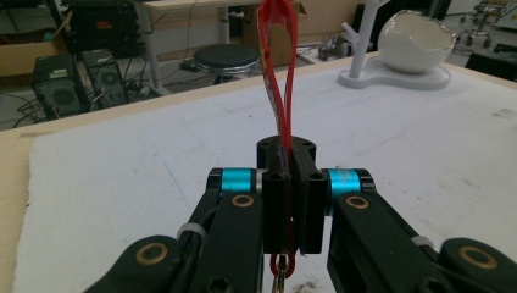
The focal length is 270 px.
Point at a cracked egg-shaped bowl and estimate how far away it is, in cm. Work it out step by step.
Pixel: (415, 45)
Opposite edges: (381, 30), (445, 57)
Apparent size = sqrt((445 - 381)^2 + (57 - 30)^2) = 69 px
Physical size: about 12.9 cm
Depth = focal length * physical size / apparent size = 270 * 12.9 / 69 = 50.5 cm
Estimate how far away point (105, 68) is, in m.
1.413
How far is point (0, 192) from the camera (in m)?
0.267
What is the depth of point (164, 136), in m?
0.352
